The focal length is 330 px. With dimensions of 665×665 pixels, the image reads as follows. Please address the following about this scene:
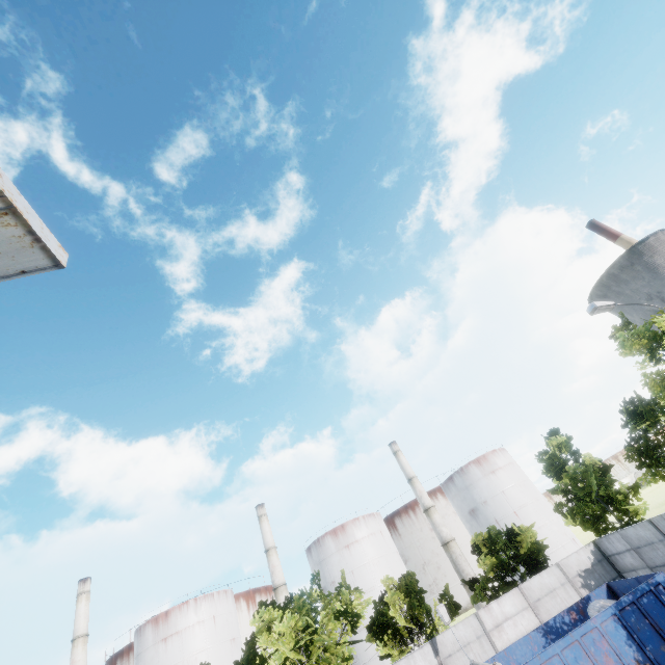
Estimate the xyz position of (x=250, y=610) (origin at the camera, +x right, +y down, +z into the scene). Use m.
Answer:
(-19.13, 65.20, 78.00)

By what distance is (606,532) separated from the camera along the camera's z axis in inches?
851

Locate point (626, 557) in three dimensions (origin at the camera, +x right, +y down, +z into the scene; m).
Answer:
(16.76, 12.84, 18.98)

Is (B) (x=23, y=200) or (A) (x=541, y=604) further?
(A) (x=541, y=604)

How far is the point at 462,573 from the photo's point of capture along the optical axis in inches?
1748

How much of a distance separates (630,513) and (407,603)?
15.3 metres

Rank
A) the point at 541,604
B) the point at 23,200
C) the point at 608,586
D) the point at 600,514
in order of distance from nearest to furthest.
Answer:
the point at 23,200 < the point at 608,586 < the point at 541,604 < the point at 600,514

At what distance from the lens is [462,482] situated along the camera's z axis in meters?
53.3

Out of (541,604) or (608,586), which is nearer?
(608,586)

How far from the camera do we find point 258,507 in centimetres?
5272

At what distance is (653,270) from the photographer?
7994 cm

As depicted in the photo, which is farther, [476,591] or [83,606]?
[83,606]

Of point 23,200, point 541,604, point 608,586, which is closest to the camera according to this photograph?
point 23,200

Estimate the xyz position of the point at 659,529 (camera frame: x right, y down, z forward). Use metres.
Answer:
(16.06, 9.68, 16.34)

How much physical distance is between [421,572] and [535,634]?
7352 cm

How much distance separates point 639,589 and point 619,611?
4.36 feet

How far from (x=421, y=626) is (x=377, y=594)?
28.0 m

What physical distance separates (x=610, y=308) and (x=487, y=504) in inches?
1905

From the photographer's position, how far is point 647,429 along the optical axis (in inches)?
796

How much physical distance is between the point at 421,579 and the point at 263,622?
71152mm

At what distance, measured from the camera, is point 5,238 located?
2.08 meters

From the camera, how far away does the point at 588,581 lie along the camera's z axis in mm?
19578

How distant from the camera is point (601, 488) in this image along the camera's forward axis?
928 inches
